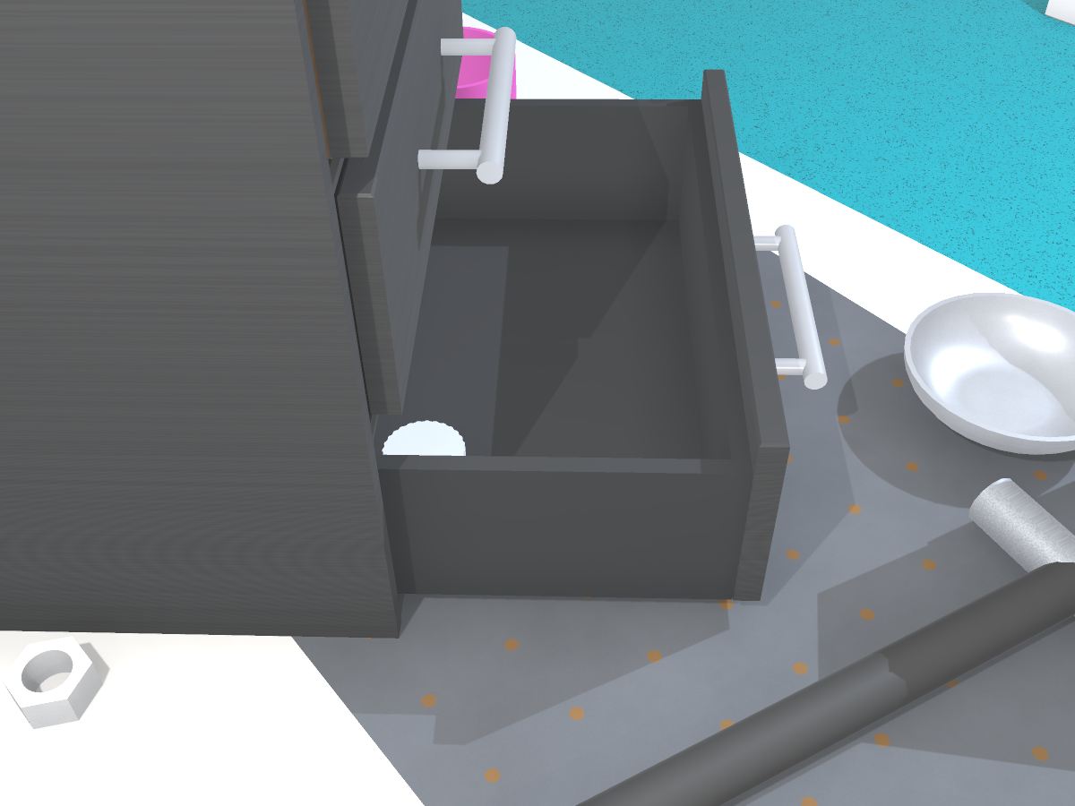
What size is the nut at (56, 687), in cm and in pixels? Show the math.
True span ≈ 4.0 cm
Endpoints: (27, 644), (78, 719)
Span in pixels = √((78 − 27)² + (719 − 644)²) = 91 px
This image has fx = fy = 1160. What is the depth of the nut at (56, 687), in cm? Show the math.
Distance from the camera = focal length × true span / span in pixels = 1160 × 4.0 / 91 = 51.0 cm
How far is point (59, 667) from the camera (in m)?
0.507
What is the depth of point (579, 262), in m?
0.699
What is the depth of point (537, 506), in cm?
48.1
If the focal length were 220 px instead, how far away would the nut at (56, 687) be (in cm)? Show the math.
Distance from the camera = focal length × true span / span in pixels = 220 × 4.0 / 91 = 9.7 cm
